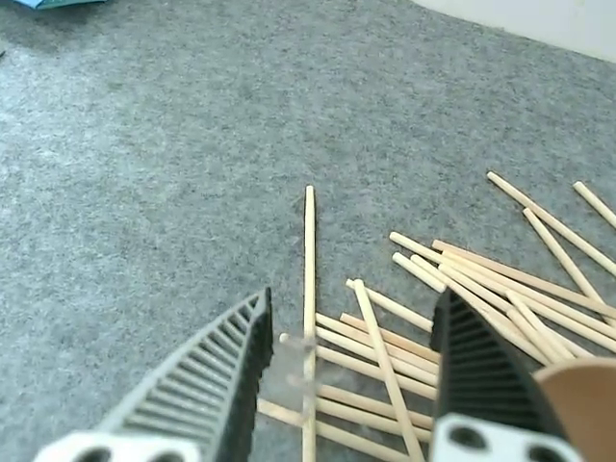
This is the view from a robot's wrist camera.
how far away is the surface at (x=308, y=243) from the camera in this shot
It's about 24.6 cm away.

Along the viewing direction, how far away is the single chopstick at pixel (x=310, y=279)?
It's roughly 23.3 cm from the lens.

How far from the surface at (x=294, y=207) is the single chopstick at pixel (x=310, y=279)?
It's about 5.3 cm.

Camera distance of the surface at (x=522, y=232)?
Approximately 27.3 cm.

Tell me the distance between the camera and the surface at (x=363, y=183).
Approximately 28.2 cm.

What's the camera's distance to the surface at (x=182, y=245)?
24.4 cm from the camera.

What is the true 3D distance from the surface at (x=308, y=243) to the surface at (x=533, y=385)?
Around 16.6 cm, point to point.

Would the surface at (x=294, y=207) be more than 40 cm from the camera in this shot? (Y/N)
N

